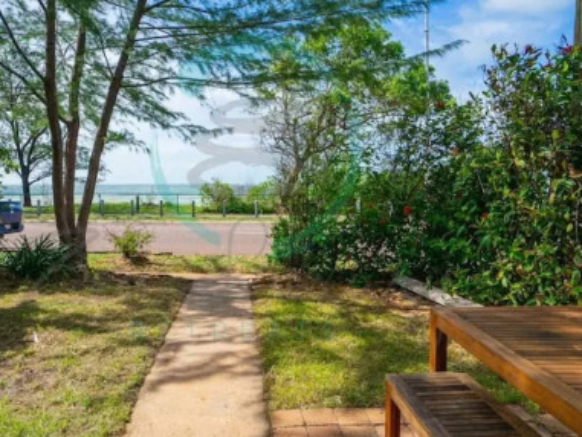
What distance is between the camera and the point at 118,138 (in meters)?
7.84

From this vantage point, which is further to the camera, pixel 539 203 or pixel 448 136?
pixel 448 136

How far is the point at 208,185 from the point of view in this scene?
1706 cm

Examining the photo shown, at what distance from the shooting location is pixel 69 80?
23.3 feet

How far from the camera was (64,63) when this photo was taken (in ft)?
23.4

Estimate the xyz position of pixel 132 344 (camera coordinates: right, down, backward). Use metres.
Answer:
(-1.30, 1.03, -4.25)

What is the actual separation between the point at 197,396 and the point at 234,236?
10656mm

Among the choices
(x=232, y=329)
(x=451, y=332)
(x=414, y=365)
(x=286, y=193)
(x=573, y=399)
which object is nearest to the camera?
(x=573, y=399)

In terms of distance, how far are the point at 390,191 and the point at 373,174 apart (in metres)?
0.34

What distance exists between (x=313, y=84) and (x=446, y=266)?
115 inches

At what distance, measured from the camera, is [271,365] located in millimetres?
3853

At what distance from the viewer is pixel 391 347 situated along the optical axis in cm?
431

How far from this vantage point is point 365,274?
7.00 m

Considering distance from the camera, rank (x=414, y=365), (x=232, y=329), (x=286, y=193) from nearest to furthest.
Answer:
(x=414, y=365)
(x=232, y=329)
(x=286, y=193)

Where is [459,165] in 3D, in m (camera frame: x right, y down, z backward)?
(1.82, -0.59, -5.95)

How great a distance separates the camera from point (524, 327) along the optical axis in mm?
2455

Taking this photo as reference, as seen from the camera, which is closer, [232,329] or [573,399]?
[573,399]

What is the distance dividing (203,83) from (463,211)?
3749 millimetres

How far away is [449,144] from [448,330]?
13.3 feet

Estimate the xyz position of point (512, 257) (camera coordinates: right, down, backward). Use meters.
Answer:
(1.80, 0.31, -4.54)

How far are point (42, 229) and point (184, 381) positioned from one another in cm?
1389

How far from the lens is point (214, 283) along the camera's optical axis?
7.37 meters

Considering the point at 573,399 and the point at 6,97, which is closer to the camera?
the point at 573,399
